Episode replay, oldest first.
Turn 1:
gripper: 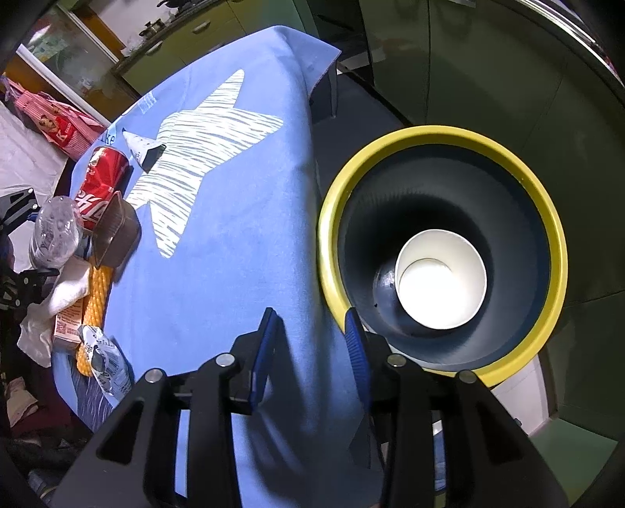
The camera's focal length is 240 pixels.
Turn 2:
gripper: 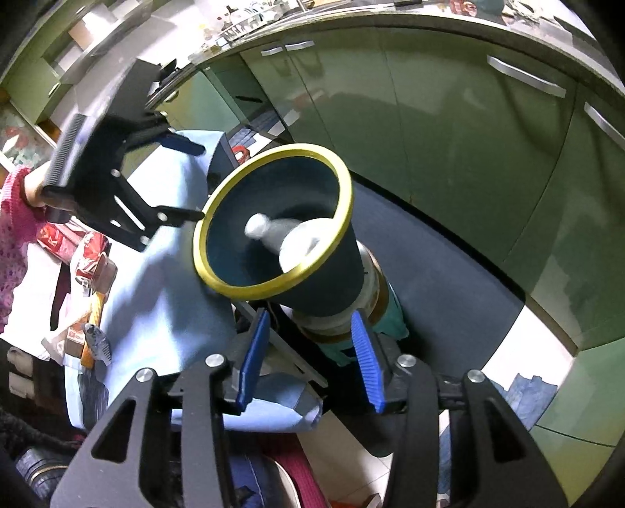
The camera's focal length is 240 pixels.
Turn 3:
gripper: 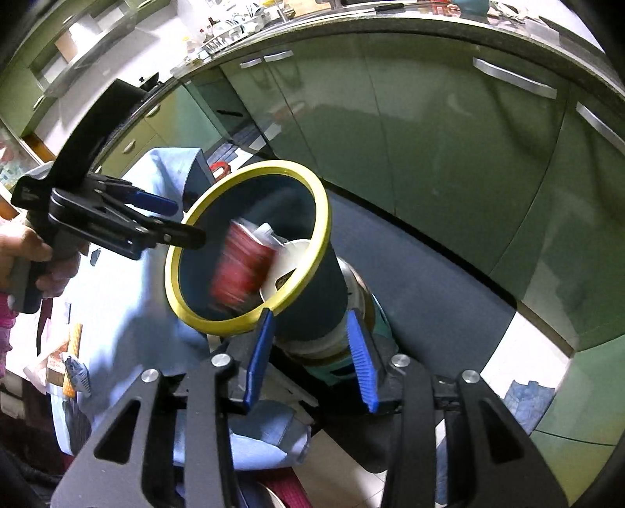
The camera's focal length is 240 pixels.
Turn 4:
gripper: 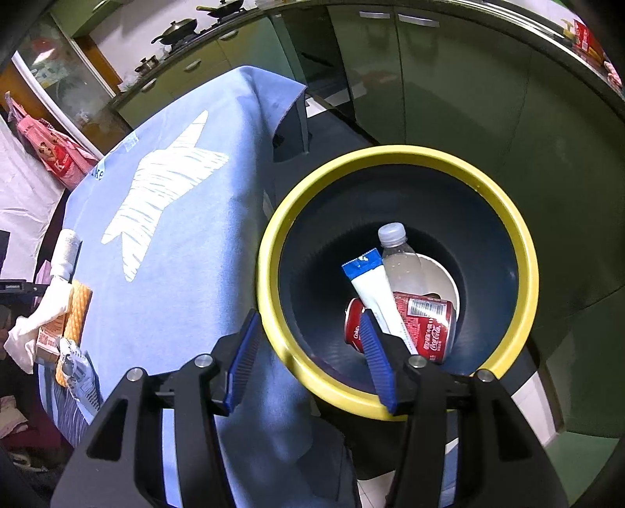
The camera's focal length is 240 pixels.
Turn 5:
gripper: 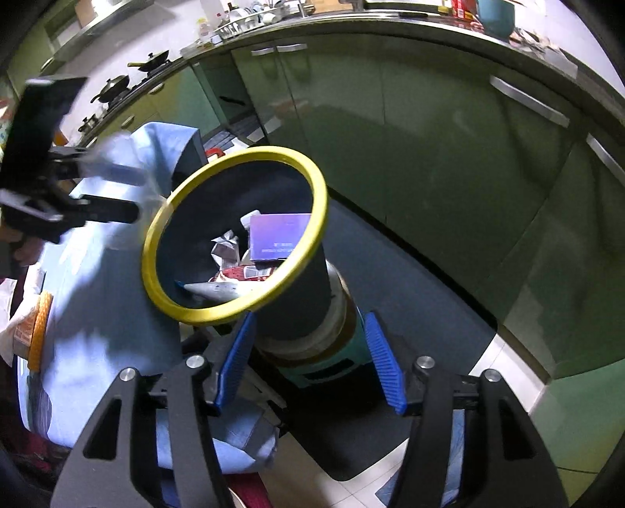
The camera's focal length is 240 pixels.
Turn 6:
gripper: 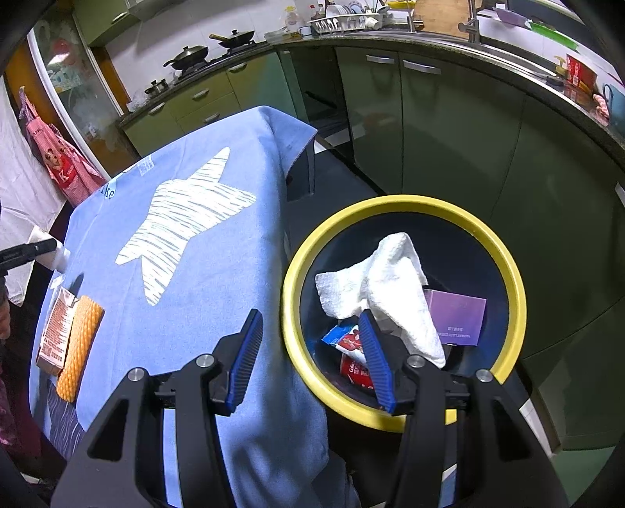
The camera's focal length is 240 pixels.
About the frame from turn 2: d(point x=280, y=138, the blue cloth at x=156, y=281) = 1501 mm
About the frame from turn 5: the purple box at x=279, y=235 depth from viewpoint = 278 mm
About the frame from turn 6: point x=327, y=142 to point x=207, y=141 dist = 1301 mm
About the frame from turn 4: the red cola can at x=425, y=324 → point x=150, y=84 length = 1993 mm
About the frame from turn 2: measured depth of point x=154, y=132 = 195 mm
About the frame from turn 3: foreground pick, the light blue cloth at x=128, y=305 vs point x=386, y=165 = the light blue cloth at x=128, y=305
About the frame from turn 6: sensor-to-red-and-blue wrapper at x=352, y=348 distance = 231 mm
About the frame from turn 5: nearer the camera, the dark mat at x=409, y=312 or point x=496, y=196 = point x=496, y=196
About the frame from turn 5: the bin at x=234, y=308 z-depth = 189 mm
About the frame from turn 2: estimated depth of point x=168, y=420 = 60 mm
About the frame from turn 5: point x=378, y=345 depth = 97 mm
